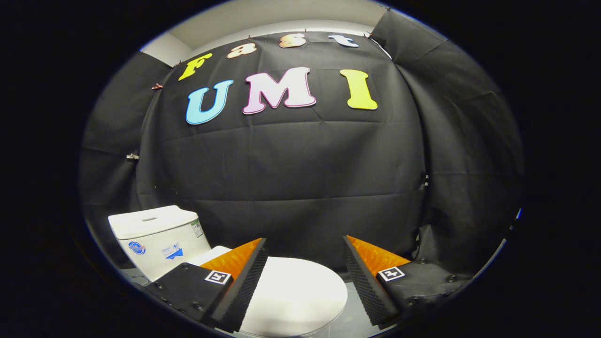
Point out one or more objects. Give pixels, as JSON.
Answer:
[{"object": "white lid", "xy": [296, 293]}]

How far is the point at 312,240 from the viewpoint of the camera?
617mm

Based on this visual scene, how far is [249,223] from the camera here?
0.61 meters

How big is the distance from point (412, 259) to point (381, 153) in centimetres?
80.6

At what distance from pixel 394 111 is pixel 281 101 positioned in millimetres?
551

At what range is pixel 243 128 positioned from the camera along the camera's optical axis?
60.2 cm

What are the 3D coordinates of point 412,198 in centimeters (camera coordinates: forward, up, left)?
(60.9, -15.0, -53.8)

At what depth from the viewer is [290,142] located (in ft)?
1.99

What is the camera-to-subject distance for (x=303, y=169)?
609mm

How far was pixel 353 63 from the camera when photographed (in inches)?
23.29

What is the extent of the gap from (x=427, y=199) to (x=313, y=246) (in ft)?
2.14

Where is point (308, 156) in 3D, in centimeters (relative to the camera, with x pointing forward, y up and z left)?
(60.7, 7.5, -1.6)

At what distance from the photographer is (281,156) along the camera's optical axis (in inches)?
23.90

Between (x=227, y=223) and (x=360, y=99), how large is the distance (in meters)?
0.92

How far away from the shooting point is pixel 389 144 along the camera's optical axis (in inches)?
23.68
